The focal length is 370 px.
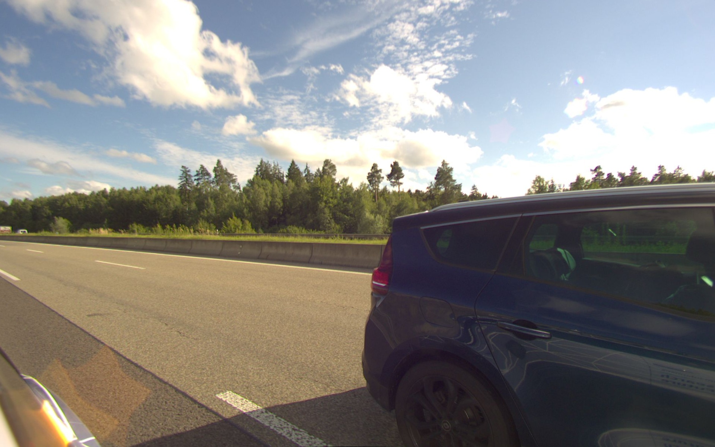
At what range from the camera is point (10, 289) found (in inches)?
376

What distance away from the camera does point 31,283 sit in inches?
418

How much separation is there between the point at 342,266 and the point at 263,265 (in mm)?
3272

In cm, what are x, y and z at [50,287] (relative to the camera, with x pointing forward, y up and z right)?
(978, -167, -793)

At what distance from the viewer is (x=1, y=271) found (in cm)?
1410

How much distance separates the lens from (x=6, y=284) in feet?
34.2

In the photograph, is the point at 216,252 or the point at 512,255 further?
the point at 216,252

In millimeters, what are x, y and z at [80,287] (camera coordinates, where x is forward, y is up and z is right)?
(9648, -1654, -7059)

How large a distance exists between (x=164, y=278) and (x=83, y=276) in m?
3.06

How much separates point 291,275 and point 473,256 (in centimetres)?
959

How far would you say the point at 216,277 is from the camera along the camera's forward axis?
36.5 feet

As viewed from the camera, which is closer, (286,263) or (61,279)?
(61,279)

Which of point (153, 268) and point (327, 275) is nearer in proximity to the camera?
point (327, 275)

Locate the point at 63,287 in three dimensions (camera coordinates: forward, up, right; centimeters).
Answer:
(976, -166, -757)

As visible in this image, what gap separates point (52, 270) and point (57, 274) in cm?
194

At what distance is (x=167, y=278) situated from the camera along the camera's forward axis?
37.1 ft

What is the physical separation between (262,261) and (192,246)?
24.5 feet

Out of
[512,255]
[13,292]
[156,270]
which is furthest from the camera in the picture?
[156,270]

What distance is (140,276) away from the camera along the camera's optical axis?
1172 cm

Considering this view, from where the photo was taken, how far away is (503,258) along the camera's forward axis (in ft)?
9.62

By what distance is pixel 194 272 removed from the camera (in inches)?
502

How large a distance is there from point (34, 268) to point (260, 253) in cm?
886

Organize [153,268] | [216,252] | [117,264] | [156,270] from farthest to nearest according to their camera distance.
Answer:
[216,252]
[117,264]
[153,268]
[156,270]
